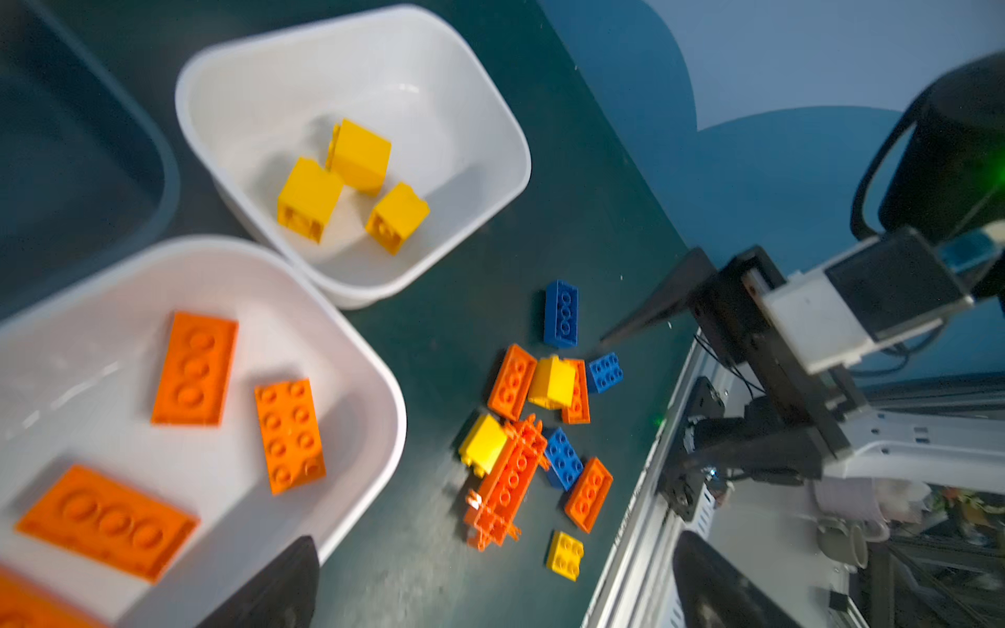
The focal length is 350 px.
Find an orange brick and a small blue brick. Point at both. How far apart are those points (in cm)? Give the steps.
Orange brick: pixel (92, 515), depth ≈ 17.8 cm
Small blue brick: pixel (560, 295), depth ≈ 38.5 cm
Offset across the image ≈ 30.5 cm
Depth offset = 38.5 - 17.8 = 20.7 cm
Total distance = √(offset across the image² + depth offset²) = √(30.5² + 20.7²) = 36.9 cm
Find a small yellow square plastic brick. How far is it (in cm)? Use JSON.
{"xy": [309, 197], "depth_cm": 24.4}
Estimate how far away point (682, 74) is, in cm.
49.4
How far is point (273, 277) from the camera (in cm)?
20.7
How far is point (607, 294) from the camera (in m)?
0.462
